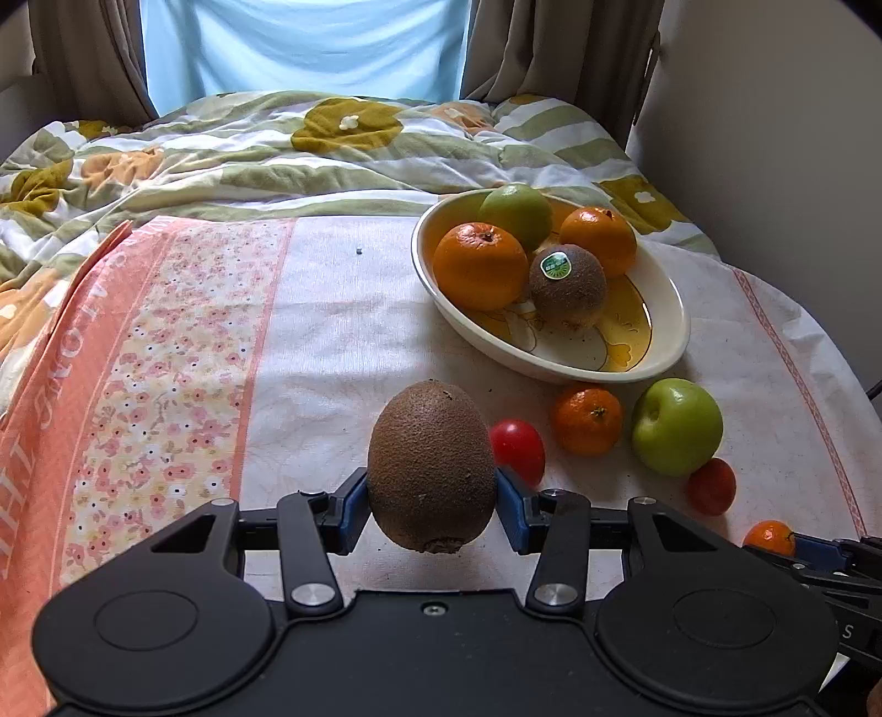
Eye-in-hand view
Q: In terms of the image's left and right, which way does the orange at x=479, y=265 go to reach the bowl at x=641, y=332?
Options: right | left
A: right
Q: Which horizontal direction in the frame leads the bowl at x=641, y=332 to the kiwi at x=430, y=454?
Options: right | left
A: left
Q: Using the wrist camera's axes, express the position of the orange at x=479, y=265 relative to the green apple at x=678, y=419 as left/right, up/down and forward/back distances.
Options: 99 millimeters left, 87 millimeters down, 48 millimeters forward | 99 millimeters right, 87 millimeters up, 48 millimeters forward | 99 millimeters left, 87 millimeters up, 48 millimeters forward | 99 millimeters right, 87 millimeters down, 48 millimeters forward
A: 99 millimeters left, 87 millimeters up, 48 millimeters forward
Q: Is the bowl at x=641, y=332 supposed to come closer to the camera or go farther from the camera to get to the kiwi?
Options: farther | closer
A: closer
